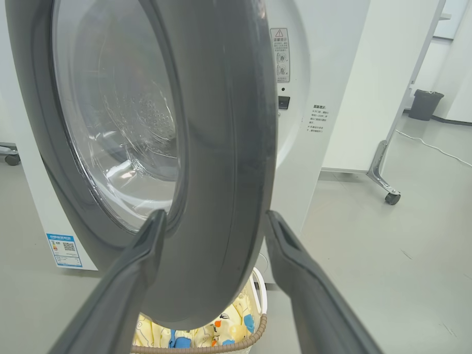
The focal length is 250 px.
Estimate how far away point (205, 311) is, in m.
0.197
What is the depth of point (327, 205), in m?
1.051
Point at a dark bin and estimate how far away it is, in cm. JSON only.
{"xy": [424, 104], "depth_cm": 240.6}
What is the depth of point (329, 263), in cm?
75.9
